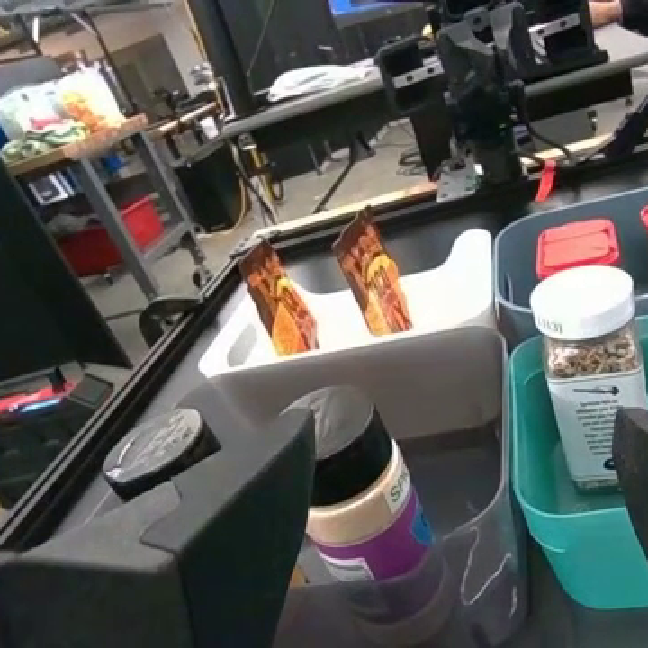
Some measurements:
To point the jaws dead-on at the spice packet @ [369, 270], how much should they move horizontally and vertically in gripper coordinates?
left 4.1 centimeters, down 4.2 centimeters
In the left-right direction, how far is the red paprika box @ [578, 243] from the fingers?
right 9.0 centimeters
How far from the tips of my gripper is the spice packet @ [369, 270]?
29.3 centimeters
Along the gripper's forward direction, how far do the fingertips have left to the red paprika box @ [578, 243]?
25.6 centimeters
